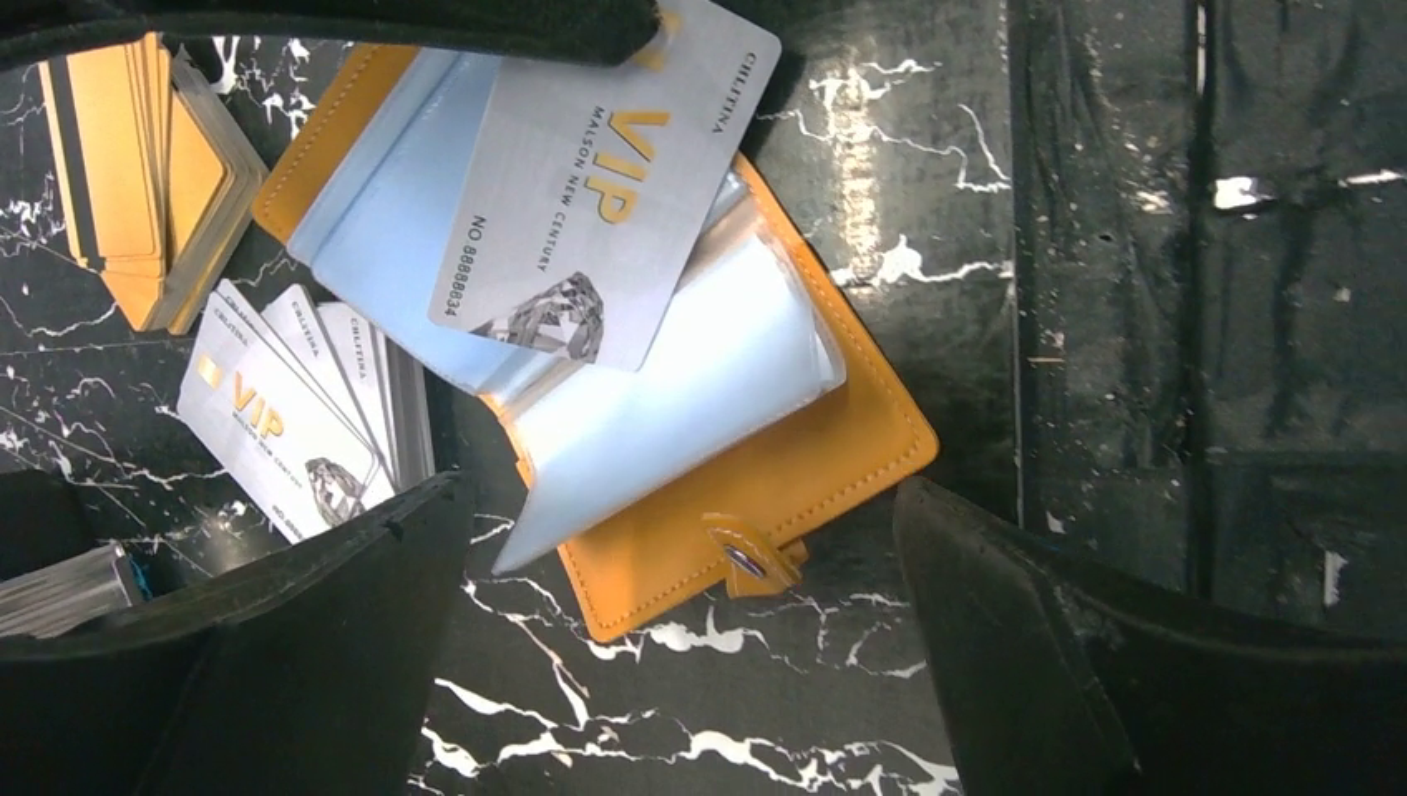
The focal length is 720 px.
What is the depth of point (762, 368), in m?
0.16
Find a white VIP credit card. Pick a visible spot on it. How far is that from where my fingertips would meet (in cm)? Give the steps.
Where the fingertips would meet: pixel (679, 490), depth ~ 14.9 cm
White VIP credit card: pixel (608, 141), depth ~ 15.5 cm
Ahead = object depth - fingertip depth = 15.5 - 14.9 = 0.6 cm
Right of the fingertips ~ -1.5 cm
Down from the fingertips ~ -7.4 cm
Straight-line distance = sqrt(ahead**2 + right**2 + down**2) = sqrt(0.6**2 + (-1.5)**2 + (-7.4)**2) = 7.6 cm
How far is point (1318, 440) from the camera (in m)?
0.14
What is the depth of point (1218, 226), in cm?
13.8
